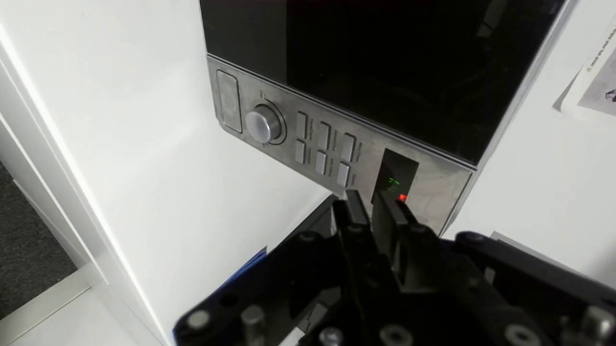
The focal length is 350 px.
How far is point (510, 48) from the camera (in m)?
0.150
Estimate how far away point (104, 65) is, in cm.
24.2
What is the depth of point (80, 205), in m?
0.316
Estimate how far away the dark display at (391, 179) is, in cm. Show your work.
Actual span ≈ 2.3 cm
Edge pixels: (378, 175), (411, 185)
Span in the image = √((411 − 378)² + (185 − 175)²) = 34 px
Depth = focal length × actual span ÷ span in the image = 350 × 2.3 ÷ 34 = 23.7 cm
